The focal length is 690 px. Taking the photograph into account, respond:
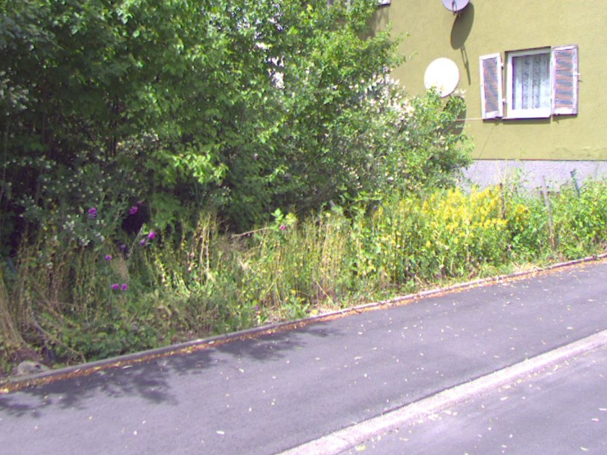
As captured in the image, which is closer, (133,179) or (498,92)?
(133,179)

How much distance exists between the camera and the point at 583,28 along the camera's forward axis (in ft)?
43.9

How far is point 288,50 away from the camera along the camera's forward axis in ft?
28.0

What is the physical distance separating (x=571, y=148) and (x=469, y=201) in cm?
585

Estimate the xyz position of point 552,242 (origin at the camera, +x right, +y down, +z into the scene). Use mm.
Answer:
(3486, 172, 10234)

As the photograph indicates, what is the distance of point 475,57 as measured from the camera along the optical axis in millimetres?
14951

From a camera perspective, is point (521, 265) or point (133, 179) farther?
point (521, 265)

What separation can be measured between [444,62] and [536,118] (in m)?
2.24

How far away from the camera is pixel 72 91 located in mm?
5890

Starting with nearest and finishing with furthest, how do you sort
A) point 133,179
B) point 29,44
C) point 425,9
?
point 29,44
point 133,179
point 425,9

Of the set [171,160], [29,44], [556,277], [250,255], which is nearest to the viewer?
[29,44]

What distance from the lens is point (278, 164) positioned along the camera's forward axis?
8.29 meters

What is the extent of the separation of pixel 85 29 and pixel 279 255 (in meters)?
2.67

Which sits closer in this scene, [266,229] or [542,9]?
[266,229]

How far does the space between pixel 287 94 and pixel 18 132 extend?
139 inches

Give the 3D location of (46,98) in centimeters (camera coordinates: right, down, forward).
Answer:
(-238, -113, 607)

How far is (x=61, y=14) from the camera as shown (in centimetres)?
545

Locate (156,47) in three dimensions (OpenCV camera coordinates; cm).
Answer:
(-138, -161, 620)

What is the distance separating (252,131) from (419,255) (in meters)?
2.31

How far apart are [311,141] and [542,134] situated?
22.9 feet

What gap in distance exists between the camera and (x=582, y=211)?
35.9ft

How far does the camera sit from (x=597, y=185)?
11.4 metres

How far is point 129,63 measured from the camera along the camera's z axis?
594 cm
